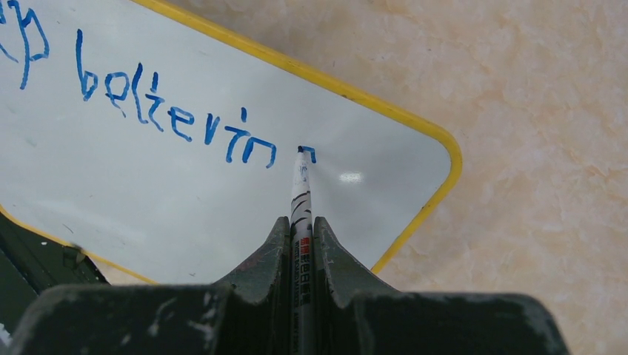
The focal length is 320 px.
Prompt: Check which of point <512, 58> and point <435, 129> is farther from the camera.
A: point <512, 58>
B: point <435, 129>
Response: A

Prompt: Not the pixel distance, the real one: how far is point <72, 64> from point <81, 24>?
A: 3.0 cm
B: 0.7 cm
C: 1.5 cm
D: 6.0 cm
Response: A

Prompt: How far does the camera sit from point <72, 64>?
A: 19.7 cm
B: 9.7 cm
C: 81.8 cm
D: 40.2 cm
Response: A

Prompt: Could you estimate how far point <564, 191> is from the camera?
A: 37.4 cm
B: 72.5 cm
C: 19.3 cm
D: 10.0 cm
Response: A

Prompt: depth from camera for point <340, 165>
A: 9.7 cm
B: 19.9 cm
Response: B

Prompt: Guess how far point <337, 92> is from the lens.
A: 8.0 cm
B: 5.5 cm
C: 17.3 cm
D: 11.8 cm
Response: C

Prompt: What is the Euclidean distance between point <435, 129> and point <512, 58>?
A: 9.8 cm
B: 16.6 cm
C: 47.6 cm
D: 28.1 cm
Response: D

Prompt: What depth does the camera see point <81, 24> at?
A: 37.1 cm
B: 76.2 cm
C: 18.0 cm
D: 156.6 cm
Response: C

